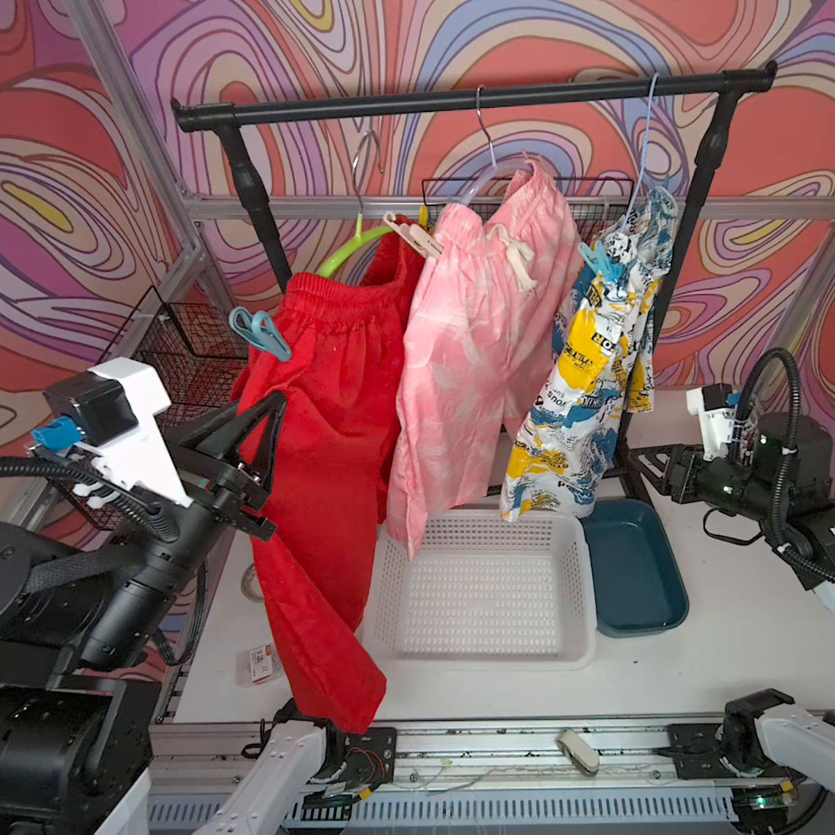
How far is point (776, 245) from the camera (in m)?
0.992
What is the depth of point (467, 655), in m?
0.835
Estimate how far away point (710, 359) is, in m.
1.206
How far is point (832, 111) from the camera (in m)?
0.810
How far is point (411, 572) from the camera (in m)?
0.921
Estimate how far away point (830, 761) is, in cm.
53.5
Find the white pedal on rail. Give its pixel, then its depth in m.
(570, 744), 0.740 m
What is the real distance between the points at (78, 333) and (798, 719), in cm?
104.9
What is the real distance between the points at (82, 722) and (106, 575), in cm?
7.7
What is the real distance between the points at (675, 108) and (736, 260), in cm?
32.8
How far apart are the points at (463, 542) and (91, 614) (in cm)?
67.8
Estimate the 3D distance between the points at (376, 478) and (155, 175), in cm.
64.8
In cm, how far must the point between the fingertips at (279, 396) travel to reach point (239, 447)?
6.2
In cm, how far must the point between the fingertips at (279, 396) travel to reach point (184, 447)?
7.8
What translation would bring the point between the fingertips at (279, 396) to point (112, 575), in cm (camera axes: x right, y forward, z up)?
-6.4, -9.0, -11.7
